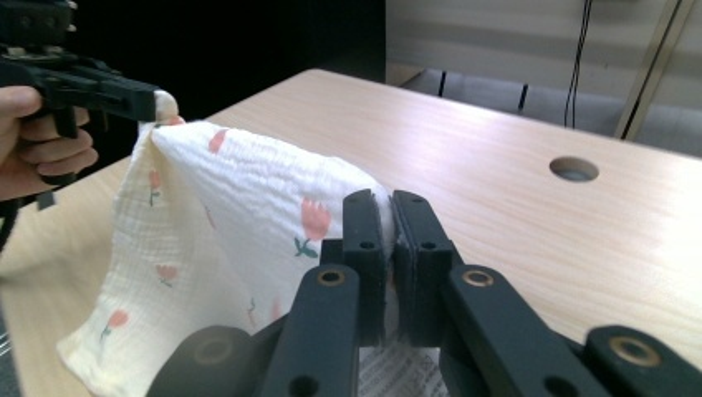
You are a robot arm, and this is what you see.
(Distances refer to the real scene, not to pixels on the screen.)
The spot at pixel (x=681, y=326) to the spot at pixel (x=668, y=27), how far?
49.9 inches.

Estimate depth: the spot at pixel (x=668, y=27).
43.0 inches.

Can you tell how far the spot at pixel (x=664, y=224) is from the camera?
12.9 inches.

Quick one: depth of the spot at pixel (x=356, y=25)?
52.7 inches.

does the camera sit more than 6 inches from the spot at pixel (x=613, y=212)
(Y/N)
Y.

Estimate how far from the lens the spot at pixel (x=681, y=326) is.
10.1 inches.

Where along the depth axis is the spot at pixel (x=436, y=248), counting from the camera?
3.1 inches.

